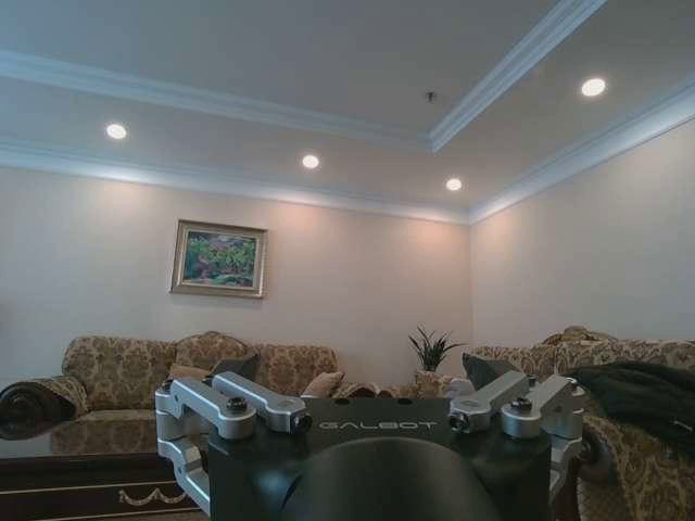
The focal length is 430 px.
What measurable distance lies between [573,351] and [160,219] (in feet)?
10.847

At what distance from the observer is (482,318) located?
433.4 cm

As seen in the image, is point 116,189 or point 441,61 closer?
point 441,61

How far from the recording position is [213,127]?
10.543 feet

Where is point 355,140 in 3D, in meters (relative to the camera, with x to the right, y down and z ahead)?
(0.108, -0.978, 3.359)

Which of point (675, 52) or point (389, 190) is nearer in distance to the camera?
point (675, 52)

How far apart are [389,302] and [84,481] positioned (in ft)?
10.271

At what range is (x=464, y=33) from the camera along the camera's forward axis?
93.56 inches

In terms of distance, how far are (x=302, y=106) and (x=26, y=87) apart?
1.811 meters

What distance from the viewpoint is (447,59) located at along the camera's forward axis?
8.507 feet

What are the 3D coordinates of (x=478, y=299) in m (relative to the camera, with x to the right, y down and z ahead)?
(1.419, 0.363, 4.423)

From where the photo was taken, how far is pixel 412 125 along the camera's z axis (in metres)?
3.357

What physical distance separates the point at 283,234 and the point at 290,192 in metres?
0.437

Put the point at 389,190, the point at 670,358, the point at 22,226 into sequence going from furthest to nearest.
1. the point at 389,190
2. the point at 22,226
3. the point at 670,358

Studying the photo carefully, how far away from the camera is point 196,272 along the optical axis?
146.36 inches

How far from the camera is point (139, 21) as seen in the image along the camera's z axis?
2349 mm

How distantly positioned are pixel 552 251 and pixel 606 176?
0.721 meters

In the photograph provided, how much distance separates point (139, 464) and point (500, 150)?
10.620 ft

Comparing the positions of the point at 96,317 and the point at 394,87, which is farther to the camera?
the point at 96,317

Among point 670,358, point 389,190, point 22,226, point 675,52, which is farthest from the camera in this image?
point 389,190

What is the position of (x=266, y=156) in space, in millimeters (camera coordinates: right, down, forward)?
(-650, -928, 3669)

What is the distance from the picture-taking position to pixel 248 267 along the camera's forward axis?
3.859 m

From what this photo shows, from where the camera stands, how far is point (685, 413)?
4.545ft
